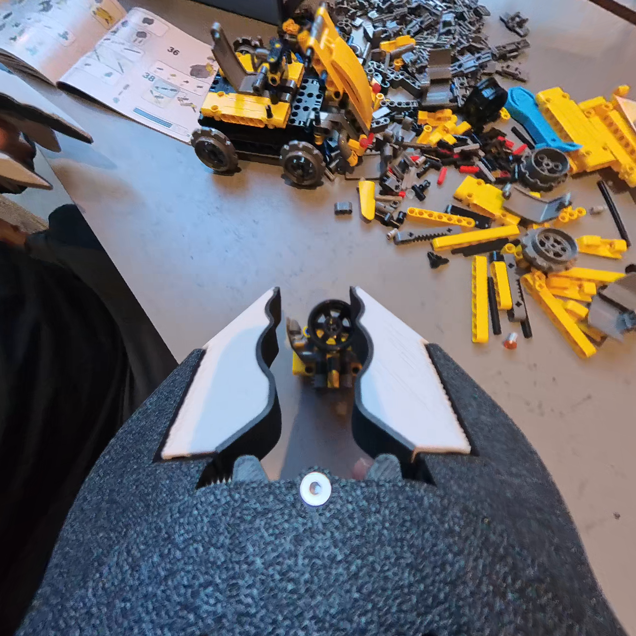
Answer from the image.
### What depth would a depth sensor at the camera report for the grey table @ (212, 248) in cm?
23.4cm

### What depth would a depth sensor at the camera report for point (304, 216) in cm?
23.9cm

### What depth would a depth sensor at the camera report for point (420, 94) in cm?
26.6cm

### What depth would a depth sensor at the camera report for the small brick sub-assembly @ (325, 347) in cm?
15.3cm

